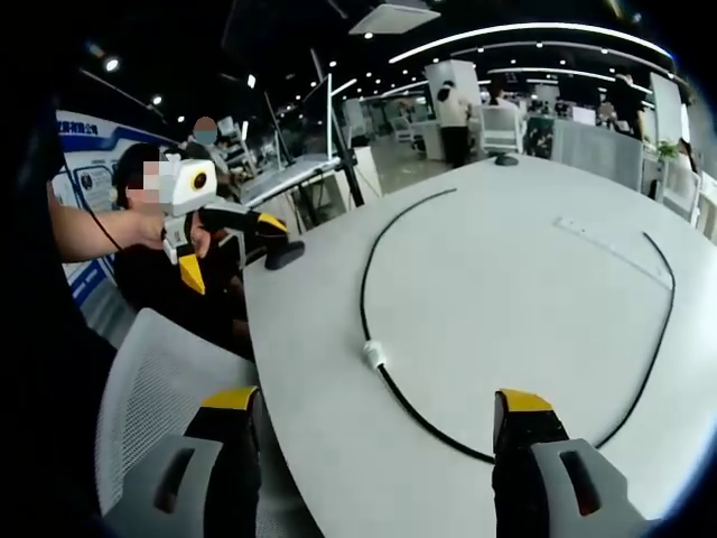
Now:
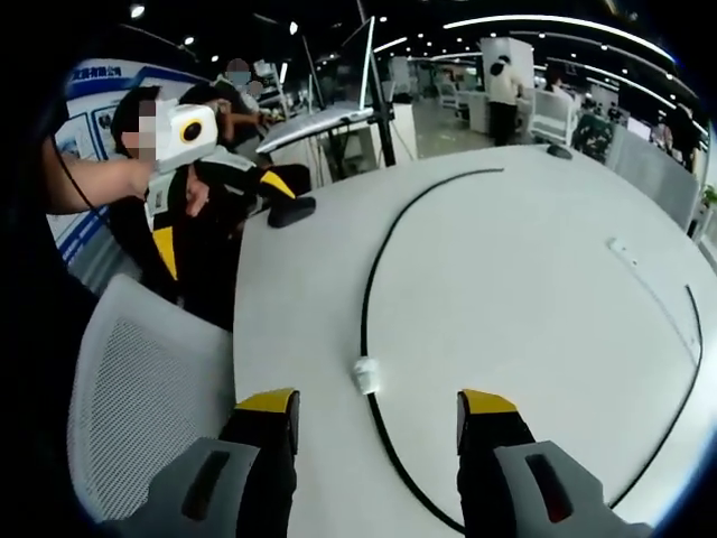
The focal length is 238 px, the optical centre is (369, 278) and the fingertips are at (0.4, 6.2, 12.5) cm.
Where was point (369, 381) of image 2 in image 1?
[377, 357]
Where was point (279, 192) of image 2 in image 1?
[277, 229]
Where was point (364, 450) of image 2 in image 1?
[382, 407]
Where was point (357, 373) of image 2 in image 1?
[366, 353]
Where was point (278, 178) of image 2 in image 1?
[273, 219]
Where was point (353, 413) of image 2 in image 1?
[368, 383]
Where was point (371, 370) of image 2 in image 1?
[376, 348]
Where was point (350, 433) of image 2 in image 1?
[369, 399]
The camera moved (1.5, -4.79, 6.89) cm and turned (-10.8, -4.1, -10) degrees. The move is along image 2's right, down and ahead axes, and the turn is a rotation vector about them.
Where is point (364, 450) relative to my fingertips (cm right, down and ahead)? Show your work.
Match in image 1: (382, 407)
Lens distortion: too large to triangulate
Depth by eye: about 15.4 cm
Right of the camera: about -0.4 cm
Down from the camera: about 13.7 cm
From the fingertips = (right, down, depth) - fingertips = (-0.4, 13.7, 15.4) - (0.4, 6.2, 12.5) = (-0.8, 7.5, 2.9) cm
Between the fingers? no
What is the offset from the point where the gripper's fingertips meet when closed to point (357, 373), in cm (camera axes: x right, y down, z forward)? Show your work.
Match in image 1: (366, 353)
Lens distortion: small
Corrected for the turn = (366, 353) rotated by (10.8, 4.1, 10) degrees = (374, 306)
Disparity in y = 306 - 373 = -67 px
Pixels from centre = 306 - 278 = 28 px
Depth = (focal length * move down - pixels from centre * move ahead) / disparity = (238 * (-4.79) - 28 * 6.89) / (-67) = (-1140.02 - 192.92) / (-67) = -1332.94 / (-67) = 19.9 cm
Right of the camera: about -1.1 cm
Down from the camera: about 8.5 cm
From the fingertips = (right, down, depth) - fingertips = (-1.1, 8.5, 19.9) - (0.4, 6.2, 12.5) = (-1.5, 2.3, 7.4) cm
Between the fingers? no
